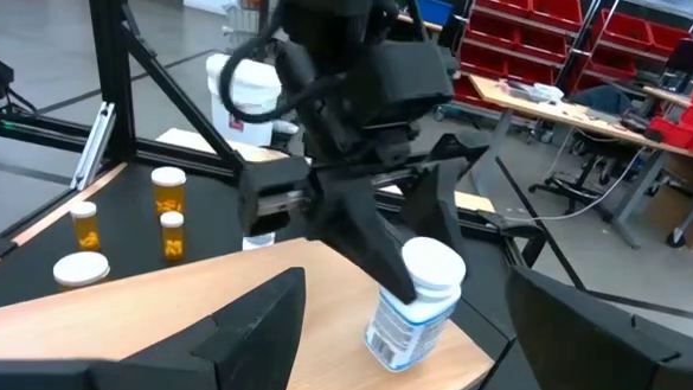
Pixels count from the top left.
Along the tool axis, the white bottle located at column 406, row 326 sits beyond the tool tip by four inches.
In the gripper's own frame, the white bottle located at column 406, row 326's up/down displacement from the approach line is three inches down.
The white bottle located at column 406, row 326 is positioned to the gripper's right.
